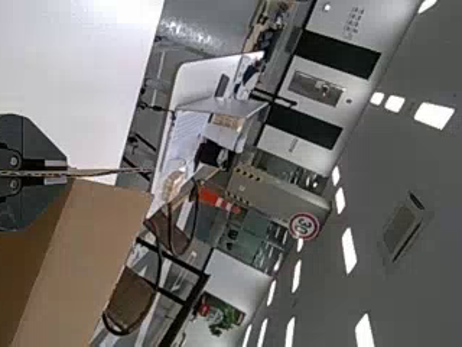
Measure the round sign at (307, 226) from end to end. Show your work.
Real size ≈ 44.6 cm
Edge pixels: (289, 226), (319, 226)
Apparent size = 319 - 289 = 30 px
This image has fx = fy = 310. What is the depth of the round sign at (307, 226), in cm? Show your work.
Distance = focal length · real size / apparent size = 310 · 44.6 / 30 = 460.9 cm
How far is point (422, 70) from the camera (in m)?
5.79
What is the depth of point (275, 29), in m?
5.05
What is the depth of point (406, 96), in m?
5.95
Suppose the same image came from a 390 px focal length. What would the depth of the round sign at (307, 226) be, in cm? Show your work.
Distance = focal length · real size / apparent size = 390 · 44.6 / 30 = 579.8 cm
